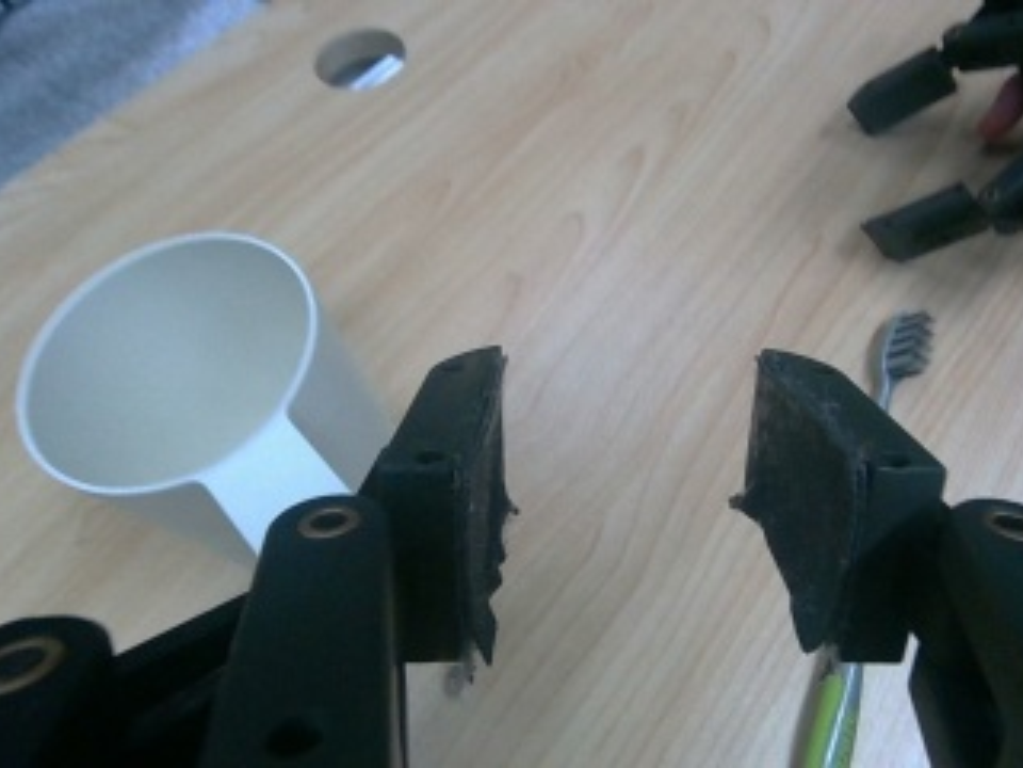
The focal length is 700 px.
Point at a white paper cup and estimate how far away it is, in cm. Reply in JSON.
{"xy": [199, 414], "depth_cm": 22.8}
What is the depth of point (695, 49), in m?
0.361
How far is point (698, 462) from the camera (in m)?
0.252
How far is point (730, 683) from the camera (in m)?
0.216
